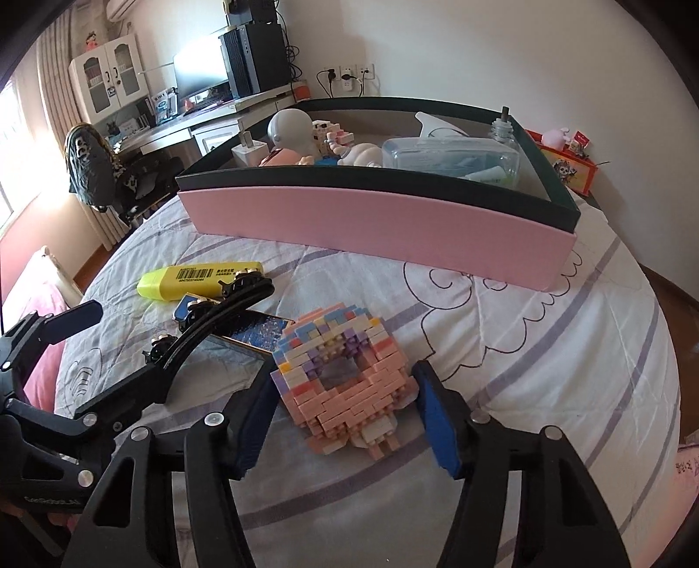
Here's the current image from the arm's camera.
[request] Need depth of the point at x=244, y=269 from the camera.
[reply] 15.7 cm
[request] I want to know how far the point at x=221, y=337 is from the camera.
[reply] 12.8 cm
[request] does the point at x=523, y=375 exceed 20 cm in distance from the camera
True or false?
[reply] false
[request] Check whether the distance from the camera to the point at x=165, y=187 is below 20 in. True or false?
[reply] false
